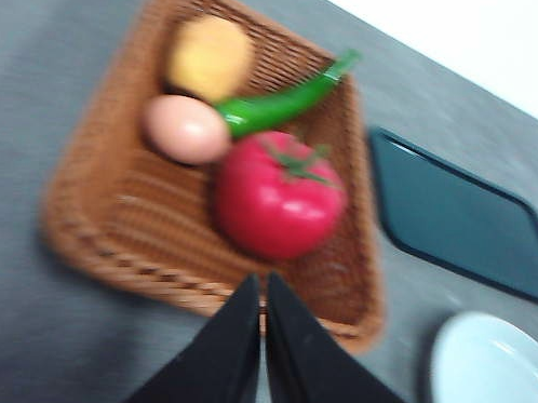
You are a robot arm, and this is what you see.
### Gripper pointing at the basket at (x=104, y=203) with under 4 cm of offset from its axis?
Nope

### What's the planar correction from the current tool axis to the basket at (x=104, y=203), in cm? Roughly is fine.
9 cm left, 5 cm down

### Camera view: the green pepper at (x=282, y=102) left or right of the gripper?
Right

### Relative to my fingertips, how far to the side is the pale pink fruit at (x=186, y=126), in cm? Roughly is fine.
5 cm left

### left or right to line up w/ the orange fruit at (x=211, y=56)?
Left

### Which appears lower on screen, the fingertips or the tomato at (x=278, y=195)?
The fingertips

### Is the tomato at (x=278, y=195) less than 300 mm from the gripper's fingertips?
Yep

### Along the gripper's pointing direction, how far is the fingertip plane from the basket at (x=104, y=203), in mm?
158 mm

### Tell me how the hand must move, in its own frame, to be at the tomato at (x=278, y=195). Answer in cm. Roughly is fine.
1 cm right, 4 cm down, 16 cm forward

